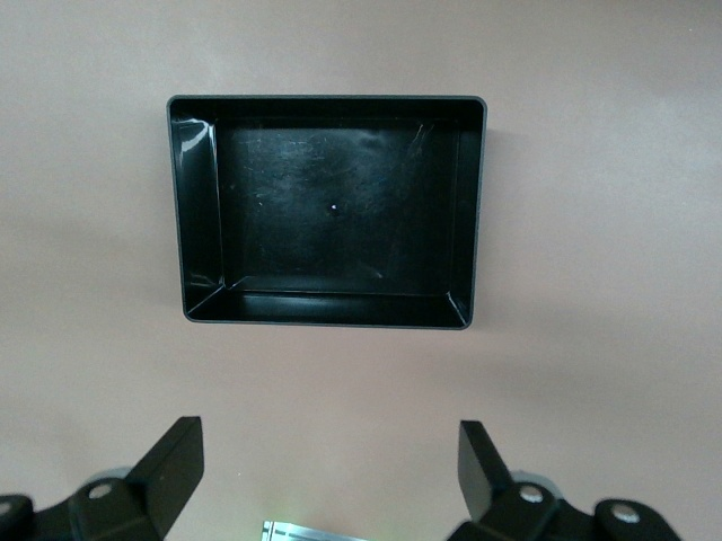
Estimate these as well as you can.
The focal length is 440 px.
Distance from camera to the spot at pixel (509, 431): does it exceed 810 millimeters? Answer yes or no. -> No
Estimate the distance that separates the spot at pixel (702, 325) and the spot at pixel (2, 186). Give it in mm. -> 918 millimeters
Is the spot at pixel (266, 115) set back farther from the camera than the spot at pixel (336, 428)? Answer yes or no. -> No
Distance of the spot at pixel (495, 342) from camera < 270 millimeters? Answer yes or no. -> No
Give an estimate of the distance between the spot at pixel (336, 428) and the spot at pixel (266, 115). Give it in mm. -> 423 millimeters
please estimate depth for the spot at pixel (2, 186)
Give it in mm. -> 565 millimeters
